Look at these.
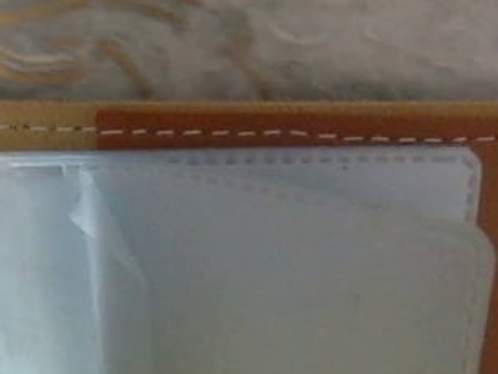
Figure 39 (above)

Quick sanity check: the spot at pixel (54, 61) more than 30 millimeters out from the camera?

Yes

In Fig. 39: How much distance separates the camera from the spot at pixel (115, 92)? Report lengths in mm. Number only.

79

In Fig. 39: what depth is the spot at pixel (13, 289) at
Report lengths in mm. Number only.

78

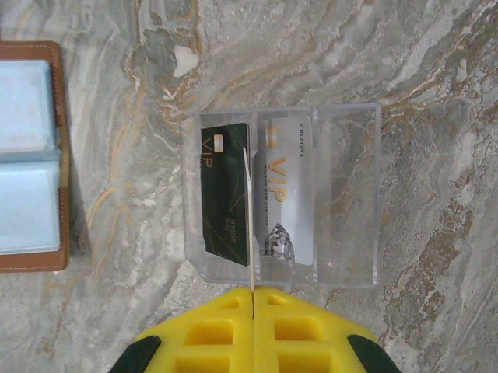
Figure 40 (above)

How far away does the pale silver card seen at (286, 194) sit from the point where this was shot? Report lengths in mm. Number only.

177

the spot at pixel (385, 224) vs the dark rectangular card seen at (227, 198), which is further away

spot at pixel (385, 224)

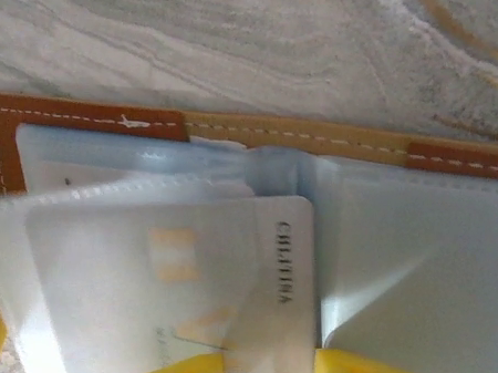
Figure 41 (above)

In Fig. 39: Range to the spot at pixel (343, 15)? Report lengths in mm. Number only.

79

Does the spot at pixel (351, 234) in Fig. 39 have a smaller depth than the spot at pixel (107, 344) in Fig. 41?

Yes

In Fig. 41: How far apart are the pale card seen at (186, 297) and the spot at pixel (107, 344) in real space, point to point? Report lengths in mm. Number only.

24

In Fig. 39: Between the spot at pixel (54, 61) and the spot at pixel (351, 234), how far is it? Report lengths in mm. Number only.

40

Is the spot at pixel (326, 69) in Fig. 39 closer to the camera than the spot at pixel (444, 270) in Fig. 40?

Yes

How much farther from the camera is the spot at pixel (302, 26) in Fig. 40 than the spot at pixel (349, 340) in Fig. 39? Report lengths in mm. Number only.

143

